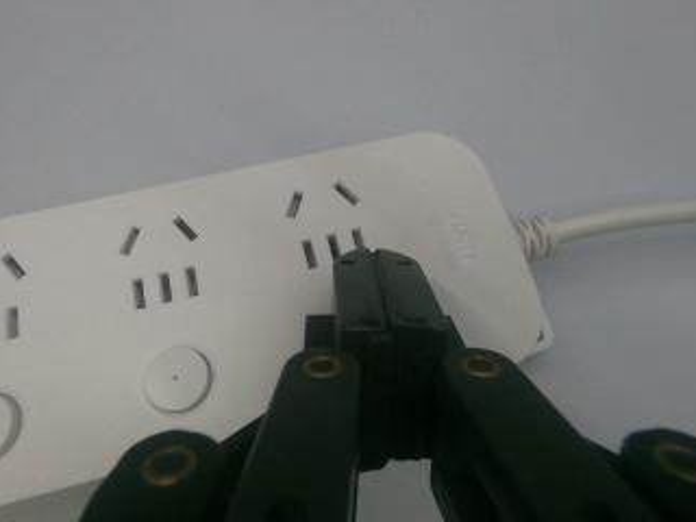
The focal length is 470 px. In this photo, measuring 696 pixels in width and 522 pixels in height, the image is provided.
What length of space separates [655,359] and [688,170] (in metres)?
0.07

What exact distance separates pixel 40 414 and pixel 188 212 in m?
0.06

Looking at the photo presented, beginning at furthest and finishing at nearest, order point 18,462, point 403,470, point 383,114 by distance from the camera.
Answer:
point 383,114 → point 403,470 → point 18,462

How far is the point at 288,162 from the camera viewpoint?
122 millimetres

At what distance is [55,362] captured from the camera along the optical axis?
0.10 meters

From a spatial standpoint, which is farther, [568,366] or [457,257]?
[568,366]

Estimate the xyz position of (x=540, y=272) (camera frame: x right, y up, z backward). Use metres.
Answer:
(0.060, -0.004, -0.152)

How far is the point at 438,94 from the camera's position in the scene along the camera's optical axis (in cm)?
17.2

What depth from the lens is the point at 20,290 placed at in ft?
0.34

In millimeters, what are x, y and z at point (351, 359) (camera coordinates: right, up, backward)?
(0, -15, -72)

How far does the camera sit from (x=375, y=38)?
0.588 ft

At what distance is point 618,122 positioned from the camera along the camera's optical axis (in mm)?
173

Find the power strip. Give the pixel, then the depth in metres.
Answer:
(185,316), 0.106 metres

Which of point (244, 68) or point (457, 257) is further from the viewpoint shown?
point (244, 68)

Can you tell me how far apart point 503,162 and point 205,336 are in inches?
4.53

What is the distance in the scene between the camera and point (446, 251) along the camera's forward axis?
0.384 feet

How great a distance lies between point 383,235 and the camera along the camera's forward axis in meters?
0.12
